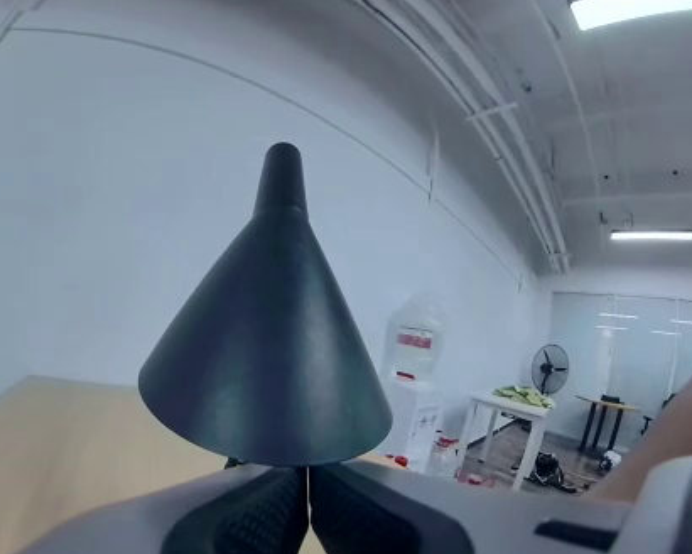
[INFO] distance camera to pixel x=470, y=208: 2.40 m
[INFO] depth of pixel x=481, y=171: 2.73 m
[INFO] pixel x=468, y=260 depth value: 2.30 m
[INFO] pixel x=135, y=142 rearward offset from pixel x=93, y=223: 0.11 m
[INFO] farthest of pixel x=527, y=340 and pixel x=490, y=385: Pixel x=527, y=340
